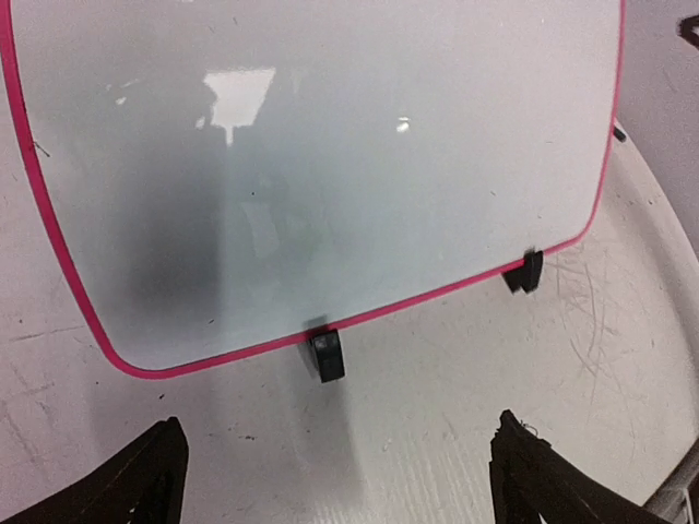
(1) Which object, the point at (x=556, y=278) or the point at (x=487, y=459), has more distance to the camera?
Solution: point at (x=556, y=278)
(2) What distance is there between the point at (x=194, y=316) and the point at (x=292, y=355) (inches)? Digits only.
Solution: 2.7
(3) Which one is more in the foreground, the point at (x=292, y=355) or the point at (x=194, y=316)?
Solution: point at (x=194, y=316)
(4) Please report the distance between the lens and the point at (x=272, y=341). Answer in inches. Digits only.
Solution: 7.2
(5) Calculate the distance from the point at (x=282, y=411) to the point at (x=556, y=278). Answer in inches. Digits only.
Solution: 9.3
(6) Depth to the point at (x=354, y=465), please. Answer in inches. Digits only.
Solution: 7.3
